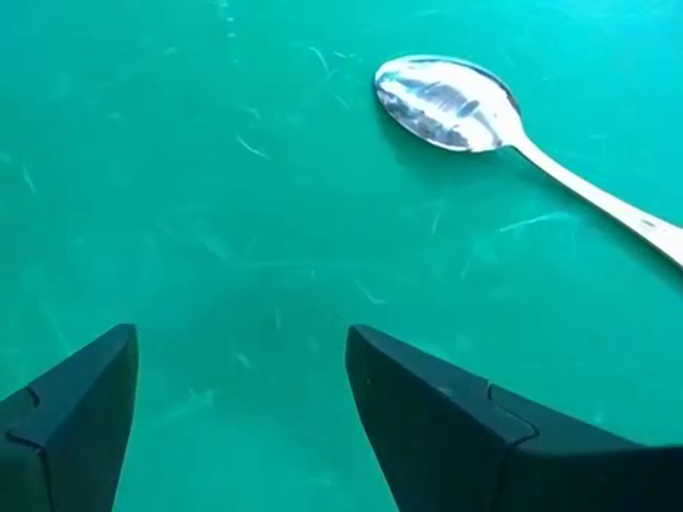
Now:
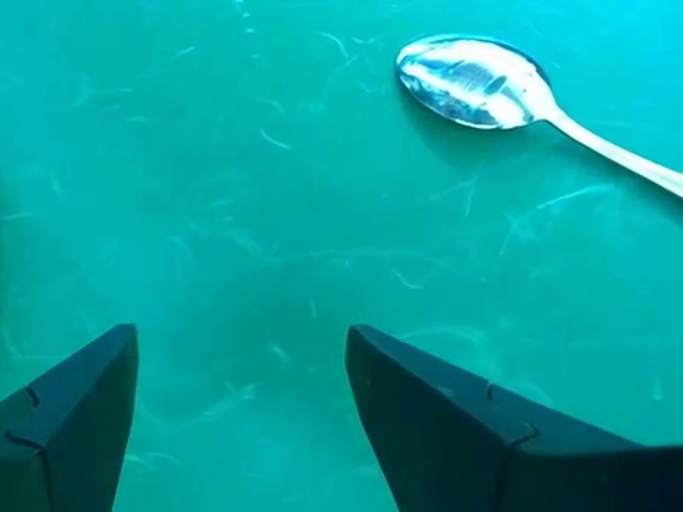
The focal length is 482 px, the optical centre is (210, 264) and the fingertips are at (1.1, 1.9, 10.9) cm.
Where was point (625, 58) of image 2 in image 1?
[589, 93]
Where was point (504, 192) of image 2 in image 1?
[469, 213]
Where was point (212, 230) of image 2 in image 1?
[184, 232]
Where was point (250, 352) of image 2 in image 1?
[215, 358]
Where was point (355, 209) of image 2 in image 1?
[325, 221]
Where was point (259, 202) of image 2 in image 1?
[232, 207]
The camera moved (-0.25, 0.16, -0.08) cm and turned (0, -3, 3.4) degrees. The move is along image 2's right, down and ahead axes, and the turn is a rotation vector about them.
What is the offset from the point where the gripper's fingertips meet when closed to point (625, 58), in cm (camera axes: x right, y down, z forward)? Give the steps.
Match in image 1: (589, 93)
Lens distortion: small
With the camera's turn undone = (589, 93) rotated by (0, 3, -3.4) degrees = (620, 62)
Disparity in x = 620 - 625 = -5 px, too small to triangulate
Estimated depth ≈ 19.8 cm
Right of the camera ≈ 17.3 cm
Down from the camera ≈ -8.6 cm
From the fingertips = (right, down, depth) - fingertips = (17.3, -8.6, 19.8) - (1.1, 1.9, 10.9) = (16.2, -10.5, 8.9) cm
Would the fingertips close on that exact spot? no
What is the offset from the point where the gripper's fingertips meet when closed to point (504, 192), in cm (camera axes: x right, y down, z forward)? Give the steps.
Match in image 1: (469, 213)
Lens distortion: small
With the camera's turn undone = (469, 213) rotated by (0, 3, -3.4) degrees = (499, 195)
Disparity in x = 499 - 504 = -5 px, too small to triangulate
Estimated depth ≈ 19.9 cm
Right of the camera ≈ 12.3 cm
Down from the camera ≈ -3.0 cm
From the fingertips = (right, down, depth) - fingertips = (12.3, -3.0, 19.9) - (1.1, 1.9, 10.9) = (11.2, -4.9, 9.0) cm
Would the fingertips close on that exact spot? no
